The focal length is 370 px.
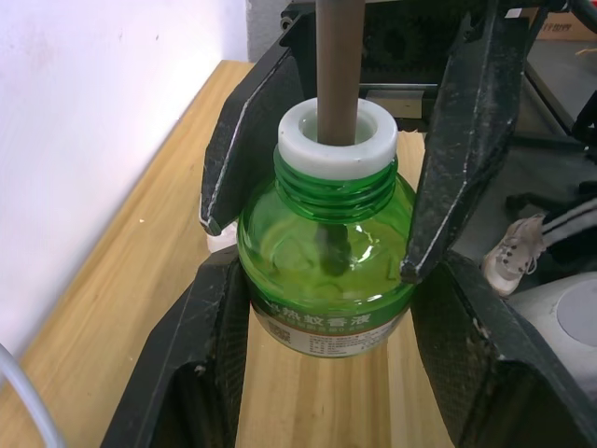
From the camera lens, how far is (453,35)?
96mm

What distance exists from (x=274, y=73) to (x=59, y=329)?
25.4cm

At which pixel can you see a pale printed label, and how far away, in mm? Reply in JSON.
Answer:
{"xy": [322, 331], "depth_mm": 73}

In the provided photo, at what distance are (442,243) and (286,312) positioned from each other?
1.24 inches

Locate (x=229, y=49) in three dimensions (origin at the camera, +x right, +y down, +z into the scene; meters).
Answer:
(-0.118, -0.291, 0.624)

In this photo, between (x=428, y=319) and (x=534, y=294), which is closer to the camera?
(x=428, y=319)

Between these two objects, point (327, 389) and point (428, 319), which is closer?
point (428, 319)

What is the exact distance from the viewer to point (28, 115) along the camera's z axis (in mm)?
230

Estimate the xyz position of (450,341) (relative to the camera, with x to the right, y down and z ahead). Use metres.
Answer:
(0.028, 0.022, 0.068)

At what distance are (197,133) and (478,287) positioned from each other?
16.15 inches

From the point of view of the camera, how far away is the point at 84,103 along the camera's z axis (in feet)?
0.921

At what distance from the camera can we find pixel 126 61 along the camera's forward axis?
33.1 cm

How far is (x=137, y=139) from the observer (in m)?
0.364

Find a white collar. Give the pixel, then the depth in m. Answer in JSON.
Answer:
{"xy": [336, 162], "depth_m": 0.057}

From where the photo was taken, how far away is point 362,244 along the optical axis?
2.63 inches

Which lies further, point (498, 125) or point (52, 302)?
point (52, 302)

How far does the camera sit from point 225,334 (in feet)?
0.214

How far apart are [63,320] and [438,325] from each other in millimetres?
273

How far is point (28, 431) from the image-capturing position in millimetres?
206
